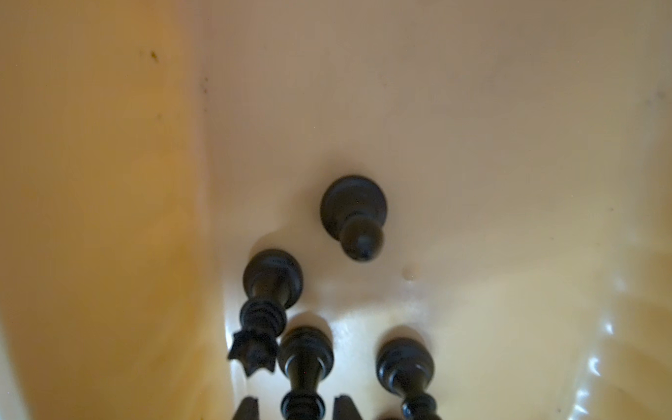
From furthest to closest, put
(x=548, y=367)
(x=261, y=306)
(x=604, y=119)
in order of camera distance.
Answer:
1. (x=548, y=367)
2. (x=604, y=119)
3. (x=261, y=306)

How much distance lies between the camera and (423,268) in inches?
4.44

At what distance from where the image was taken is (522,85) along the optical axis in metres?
0.10

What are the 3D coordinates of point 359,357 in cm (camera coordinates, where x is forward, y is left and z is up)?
(12.0, -0.8, -5.0)

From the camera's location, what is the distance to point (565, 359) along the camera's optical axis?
126mm

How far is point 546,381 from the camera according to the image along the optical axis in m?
0.13

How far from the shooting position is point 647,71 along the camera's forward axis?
0.10 m

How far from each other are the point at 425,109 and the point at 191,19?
0.07m

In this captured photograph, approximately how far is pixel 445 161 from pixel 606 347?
0.08 meters

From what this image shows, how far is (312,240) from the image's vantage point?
107mm

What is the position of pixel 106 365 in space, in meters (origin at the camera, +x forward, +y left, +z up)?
(0.059, 0.046, -0.029)

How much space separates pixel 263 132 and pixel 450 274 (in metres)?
0.07

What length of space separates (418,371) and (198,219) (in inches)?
3.39

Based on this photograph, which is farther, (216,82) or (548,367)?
(548,367)

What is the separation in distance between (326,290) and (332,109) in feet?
0.18

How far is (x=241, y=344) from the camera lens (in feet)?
0.24

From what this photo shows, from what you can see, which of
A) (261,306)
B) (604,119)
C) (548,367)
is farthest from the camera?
(548,367)

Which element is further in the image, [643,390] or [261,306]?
[643,390]

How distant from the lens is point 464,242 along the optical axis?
4.40 inches

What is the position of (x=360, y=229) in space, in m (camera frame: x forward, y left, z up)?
(0.077, -0.005, -0.004)

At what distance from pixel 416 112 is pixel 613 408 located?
4.49 inches

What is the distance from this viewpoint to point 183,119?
0.296 ft

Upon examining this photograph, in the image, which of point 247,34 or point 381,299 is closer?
point 247,34
